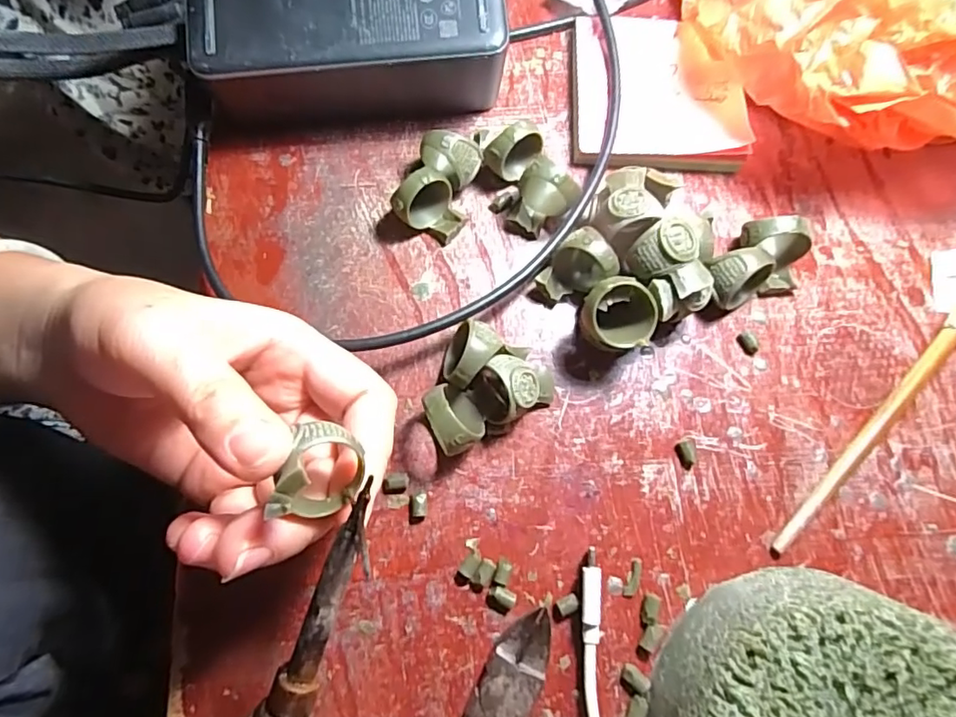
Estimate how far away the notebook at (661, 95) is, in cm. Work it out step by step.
Opposite edges: (570, 133), (753, 133)
True size ~ 8.7 cm
Size in the image = 753 - 570 = 183 px
Focal length ~ 560 px
Depth = focal length * true size / size in the image = 560 * 8.7 / 183 = 26.6 cm
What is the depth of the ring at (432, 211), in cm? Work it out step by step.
Opposite edges: (399, 184), (463, 226)
True size ~ 3.3 cm
Size in the image = sqrt((463 - 399)**2 + (226 - 184)**2) = 77 px
Depth = focal length * true size / size in the image = 560 * 3.3 / 77 = 24.0 cm
